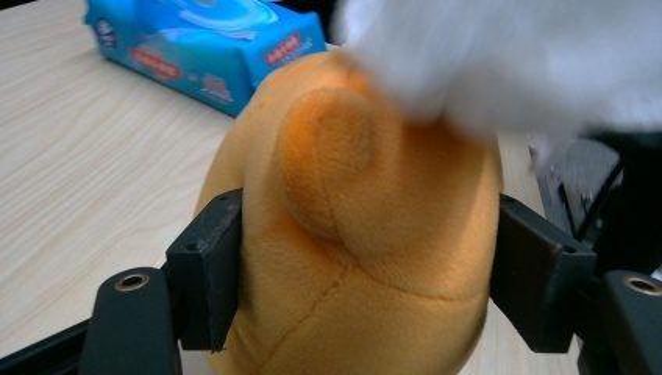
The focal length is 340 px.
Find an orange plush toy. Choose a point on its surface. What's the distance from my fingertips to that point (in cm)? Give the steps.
Where the fingertips would meet: pixel (359, 210), depth ~ 11.4 cm
Orange plush toy: pixel (370, 189), depth ~ 6.7 cm
Ahead = object depth - fingertip depth = 6.7 - 11.4 = -4.7 cm
Right of the fingertips ~ -0.2 cm
Down from the fingertips ~ -0.7 cm
Distance = sqrt(ahead**2 + right**2 + down**2) = sqrt((-4.7)**2 + (-0.2)**2 + (-0.7)**2) = 4.8 cm
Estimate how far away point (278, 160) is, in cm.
7.0
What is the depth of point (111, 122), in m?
0.267
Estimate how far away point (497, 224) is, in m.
0.079
